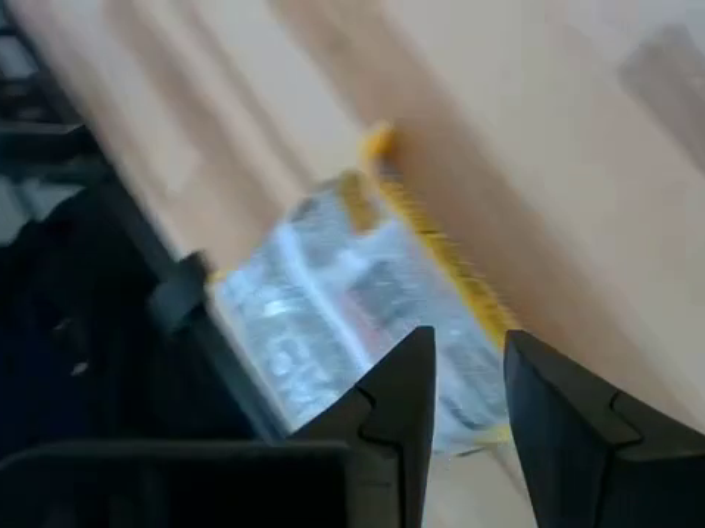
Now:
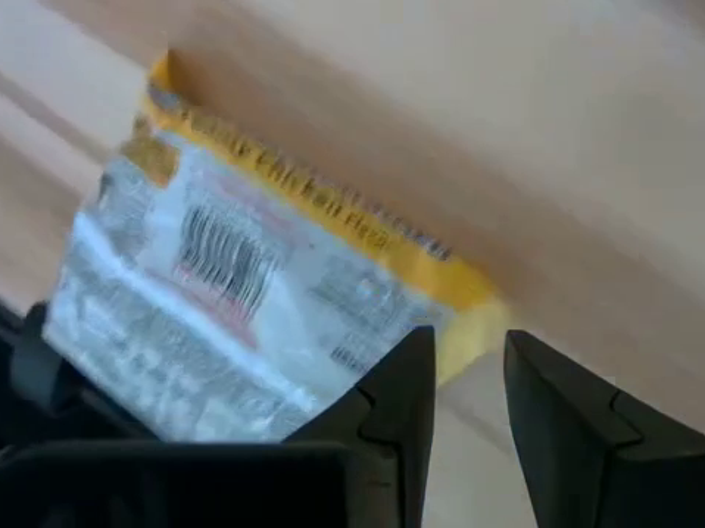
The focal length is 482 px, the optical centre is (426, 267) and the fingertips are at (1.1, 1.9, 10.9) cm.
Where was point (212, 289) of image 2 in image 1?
[368, 317]
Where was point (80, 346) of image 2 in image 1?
[238, 311]
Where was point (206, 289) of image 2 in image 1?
[364, 315]
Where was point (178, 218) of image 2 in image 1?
[365, 261]
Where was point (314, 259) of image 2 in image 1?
[451, 326]
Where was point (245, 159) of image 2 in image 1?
[428, 238]
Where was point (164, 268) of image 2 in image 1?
[338, 288]
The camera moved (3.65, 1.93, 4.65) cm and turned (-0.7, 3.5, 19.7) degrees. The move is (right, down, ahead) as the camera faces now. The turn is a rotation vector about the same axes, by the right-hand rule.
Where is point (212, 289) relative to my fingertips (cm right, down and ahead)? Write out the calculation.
Same point in image 1: (368, 317)
Lens distortion: small
Without the rotation = (368, 317) rotated by (0.7, -3.5, -19.7) degrees = (358, 333)
Parallax in x = 358 - 212 = 146 px
Pixels from centre = 358 - 426 = -68 px
Depth = (focal length · move right - pixels from centre · move ahead) / parallax = (482 · 3.65 - (-68) · 4.65) / 146 = (1759.3 - (-316.2)) / 146 = 2075.5 / 146 = 14.2 cm
Right of the camera = (x - centre x) · depth / focal length = (212 - 426) · 14.2 / 482 = -6.3 cm
Down from the camera = (y - centre y) · depth / focal length = (289 - 267) · 14.2 / 482 = 0.6 cm
Offset = (right, down, depth) - fingertips = (-6.3, 0.6, 14.2) - (1.1, 1.9, 10.9) = (-7.4, -1.3, 3.3) cm
Would closing now pinch that exact spot? no
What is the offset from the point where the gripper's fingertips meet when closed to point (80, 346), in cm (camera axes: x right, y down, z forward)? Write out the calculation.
Same point in image 1: (238, 311)
Lens distortion: small
Without the rotation = (238, 311) rotated by (0.7, -3.5, -19.7) degrees = (230, 373)
Parallax in x = 230 - 80 = 150 px
Pixels from centre = 230 - 426 = -196 px
Depth = (focal length · move right - pixels from centre · move ahead) / parallax = (482 · 3.65 - (-196) · 4.65) / 150 = (1759.3 - (-911.4)) / 150 = 2670.7 / 150 = 17.8 cm
Right of the camera = (x - centre x) · depth / focal length = (80 - 426) · 17.8 / 482 = -12.8 cm
Down from the camera = (y - centre y) · depth / focal length = (346 - 267) · 17.8 / 482 = 2.9 cm
Offset = (right, down, depth) - fingertips = (-12.8, 2.9, 17.8) - (1.1, 1.9, 10.9) = (-13.9, 1.0, 6.9) cm
Would closing now pinch that exact spot? no
